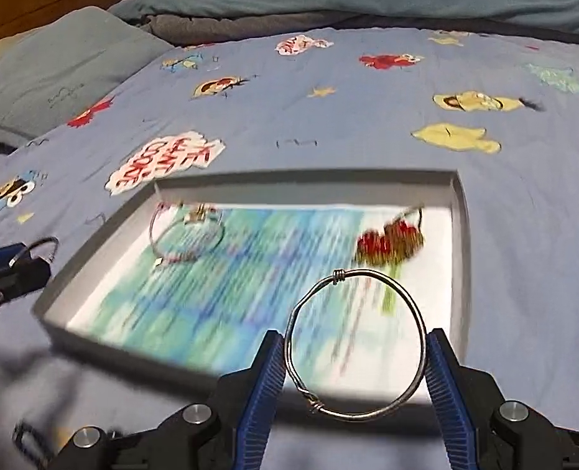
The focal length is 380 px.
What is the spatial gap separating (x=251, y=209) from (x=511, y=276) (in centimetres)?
22.7

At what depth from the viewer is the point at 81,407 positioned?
0.686ft

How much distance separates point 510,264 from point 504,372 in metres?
0.087

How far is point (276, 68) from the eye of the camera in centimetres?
74.3

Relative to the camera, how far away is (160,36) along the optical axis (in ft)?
3.872

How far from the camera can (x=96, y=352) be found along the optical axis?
8.66 inches

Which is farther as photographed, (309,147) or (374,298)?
(309,147)

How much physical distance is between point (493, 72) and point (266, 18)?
29.93 inches

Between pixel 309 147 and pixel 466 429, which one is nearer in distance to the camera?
pixel 466 429

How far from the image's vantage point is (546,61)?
1.993 feet

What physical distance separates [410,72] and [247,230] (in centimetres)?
47.3

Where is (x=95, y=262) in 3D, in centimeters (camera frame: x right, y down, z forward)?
(-17.5, 2.2, 31.2)

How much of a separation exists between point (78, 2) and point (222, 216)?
157.0 cm

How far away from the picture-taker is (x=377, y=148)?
392 mm

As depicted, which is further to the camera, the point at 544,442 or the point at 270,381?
the point at 270,381

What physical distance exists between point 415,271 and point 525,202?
12.5cm

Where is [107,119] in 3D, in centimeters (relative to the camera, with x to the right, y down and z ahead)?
(-37.2, -23.1, 68.7)

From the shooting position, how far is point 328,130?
17.88 inches

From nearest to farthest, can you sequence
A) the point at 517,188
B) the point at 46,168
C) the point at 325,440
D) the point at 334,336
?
the point at 325,440, the point at 334,336, the point at 517,188, the point at 46,168

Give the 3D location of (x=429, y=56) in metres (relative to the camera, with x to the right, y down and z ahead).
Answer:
(0.276, -0.376, 0.694)

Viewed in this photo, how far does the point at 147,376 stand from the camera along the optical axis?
20.7 centimetres

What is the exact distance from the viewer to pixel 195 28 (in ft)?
3.714

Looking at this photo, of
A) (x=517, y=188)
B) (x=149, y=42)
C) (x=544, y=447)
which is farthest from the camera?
(x=149, y=42)
